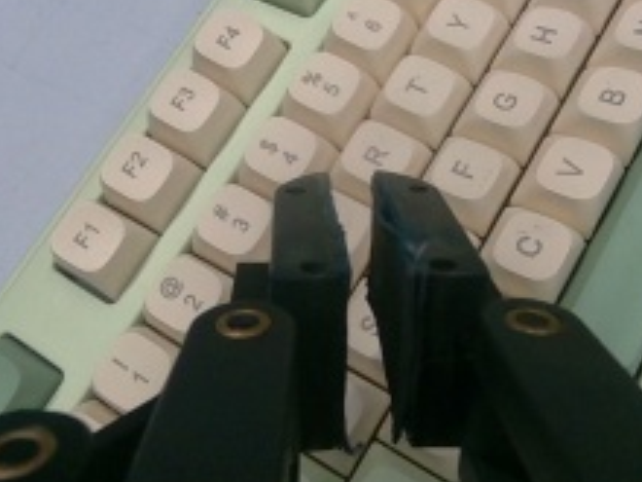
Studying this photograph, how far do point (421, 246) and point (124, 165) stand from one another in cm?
8.4

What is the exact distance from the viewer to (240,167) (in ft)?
0.472

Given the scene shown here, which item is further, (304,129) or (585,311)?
(304,129)

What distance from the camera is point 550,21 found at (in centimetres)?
14.3

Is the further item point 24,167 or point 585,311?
point 24,167

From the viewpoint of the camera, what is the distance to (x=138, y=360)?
0.128 m

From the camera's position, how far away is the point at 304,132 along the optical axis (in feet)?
0.464

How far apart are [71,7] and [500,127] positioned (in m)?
0.167

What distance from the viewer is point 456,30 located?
0.146 metres

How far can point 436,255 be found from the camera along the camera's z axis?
84 millimetres

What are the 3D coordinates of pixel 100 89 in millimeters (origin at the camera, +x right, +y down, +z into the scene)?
(-72, -49, 209)

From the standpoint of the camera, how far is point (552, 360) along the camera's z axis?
69mm

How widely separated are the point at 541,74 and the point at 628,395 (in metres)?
0.095

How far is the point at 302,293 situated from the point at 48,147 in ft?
0.506

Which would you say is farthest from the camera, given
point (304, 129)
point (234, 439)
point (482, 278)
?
point (304, 129)

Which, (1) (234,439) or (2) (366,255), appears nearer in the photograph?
(1) (234,439)

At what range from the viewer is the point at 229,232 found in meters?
0.135

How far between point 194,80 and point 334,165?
39 millimetres

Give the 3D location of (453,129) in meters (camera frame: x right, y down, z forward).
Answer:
(0.029, -0.024, 0.142)

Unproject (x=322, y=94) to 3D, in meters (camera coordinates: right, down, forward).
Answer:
(0.000, -0.033, 0.144)

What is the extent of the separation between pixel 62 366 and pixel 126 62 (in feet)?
0.369

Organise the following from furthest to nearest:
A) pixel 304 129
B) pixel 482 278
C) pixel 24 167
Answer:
pixel 24 167
pixel 304 129
pixel 482 278

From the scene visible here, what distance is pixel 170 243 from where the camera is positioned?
0.472 feet
